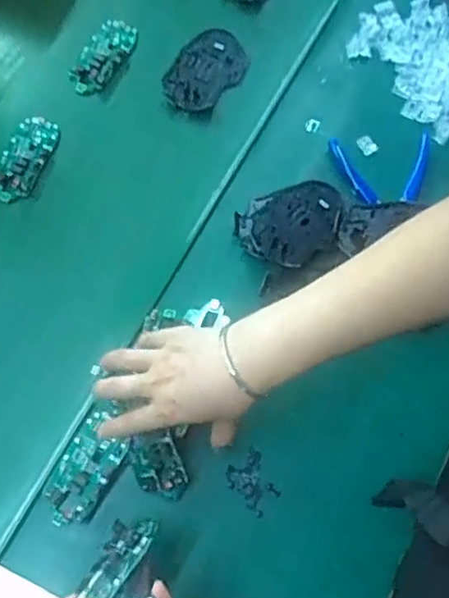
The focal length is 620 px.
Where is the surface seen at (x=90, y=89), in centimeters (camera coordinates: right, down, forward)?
(-14.5, -22.8, 67.5)

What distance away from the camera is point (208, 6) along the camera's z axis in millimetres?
717

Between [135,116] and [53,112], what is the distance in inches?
3.55

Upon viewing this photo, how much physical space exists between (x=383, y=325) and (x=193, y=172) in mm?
327

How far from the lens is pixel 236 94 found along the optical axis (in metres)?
0.68

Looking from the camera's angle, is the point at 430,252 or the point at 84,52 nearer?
the point at 430,252

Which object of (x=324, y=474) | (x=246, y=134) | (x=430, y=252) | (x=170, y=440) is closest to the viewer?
(x=430, y=252)

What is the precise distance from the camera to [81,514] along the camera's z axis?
51.3 cm

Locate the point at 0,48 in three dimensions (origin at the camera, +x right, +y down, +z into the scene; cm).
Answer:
(-24.7, -27.6, 68.6)

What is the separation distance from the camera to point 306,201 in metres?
0.61

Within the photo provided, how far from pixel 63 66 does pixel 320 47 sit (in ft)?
0.93

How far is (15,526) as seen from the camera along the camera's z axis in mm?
547

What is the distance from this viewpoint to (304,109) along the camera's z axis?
0.66 m

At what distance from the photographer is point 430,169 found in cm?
63.4

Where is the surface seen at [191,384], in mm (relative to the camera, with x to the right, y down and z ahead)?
(-25, 65, 467)

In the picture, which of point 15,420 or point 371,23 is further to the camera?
point 371,23

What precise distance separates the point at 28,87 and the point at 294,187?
31.4 centimetres

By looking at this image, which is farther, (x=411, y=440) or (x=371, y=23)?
(x=371, y=23)

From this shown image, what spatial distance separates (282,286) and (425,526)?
253 millimetres

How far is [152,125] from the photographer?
659 mm

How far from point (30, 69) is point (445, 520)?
0.60m

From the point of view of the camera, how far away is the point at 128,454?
0.52 m

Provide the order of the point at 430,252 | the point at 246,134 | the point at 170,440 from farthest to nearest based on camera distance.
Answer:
the point at 246,134 → the point at 170,440 → the point at 430,252
